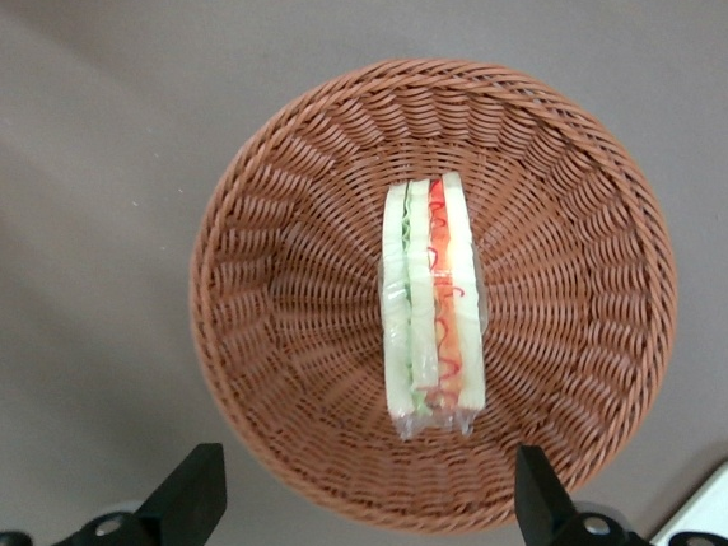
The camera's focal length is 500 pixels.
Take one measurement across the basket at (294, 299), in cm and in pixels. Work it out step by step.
True size ≈ 29.0 cm
Edges: (216, 398), (650, 189)
Size in pixels = √((650 - 216)² + (398 - 189)²) = 482 px
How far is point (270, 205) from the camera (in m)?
0.315
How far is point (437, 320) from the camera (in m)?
0.238
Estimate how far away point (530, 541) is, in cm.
12.9
